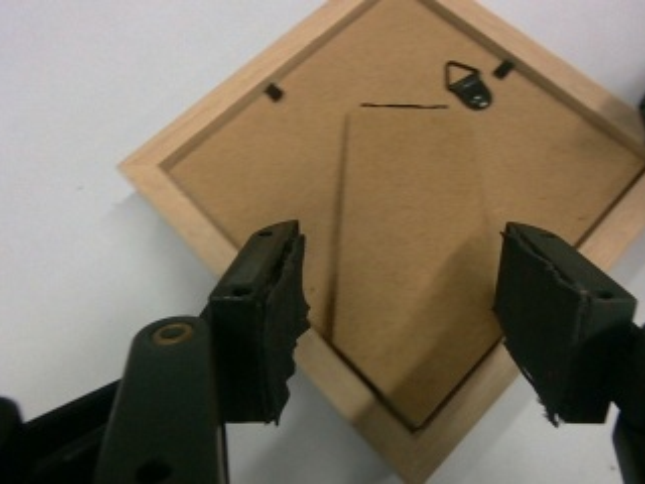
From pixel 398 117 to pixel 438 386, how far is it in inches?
3.04

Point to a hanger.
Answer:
(468, 83)

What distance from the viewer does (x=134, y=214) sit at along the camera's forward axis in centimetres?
16.5

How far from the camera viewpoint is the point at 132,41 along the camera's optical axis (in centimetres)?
19.3

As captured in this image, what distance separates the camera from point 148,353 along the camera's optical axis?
0.209 feet

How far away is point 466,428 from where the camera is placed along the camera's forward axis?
10.0 cm

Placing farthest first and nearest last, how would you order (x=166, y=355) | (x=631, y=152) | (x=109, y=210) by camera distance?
1. (x=109, y=210)
2. (x=631, y=152)
3. (x=166, y=355)

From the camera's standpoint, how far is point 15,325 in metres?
0.157

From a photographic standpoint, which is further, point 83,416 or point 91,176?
point 91,176

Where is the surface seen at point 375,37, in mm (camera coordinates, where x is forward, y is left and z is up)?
(144, -18, 68)

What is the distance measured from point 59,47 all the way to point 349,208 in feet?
0.524

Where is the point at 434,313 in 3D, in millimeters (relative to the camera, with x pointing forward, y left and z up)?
(107, -28, -18)

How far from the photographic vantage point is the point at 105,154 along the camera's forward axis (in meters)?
0.175

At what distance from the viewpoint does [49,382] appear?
0.149 metres

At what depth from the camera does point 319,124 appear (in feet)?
0.446

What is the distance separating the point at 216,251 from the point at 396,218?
5.0 cm

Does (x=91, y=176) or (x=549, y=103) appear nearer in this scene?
(x=549, y=103)

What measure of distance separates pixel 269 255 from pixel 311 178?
0.052 meters
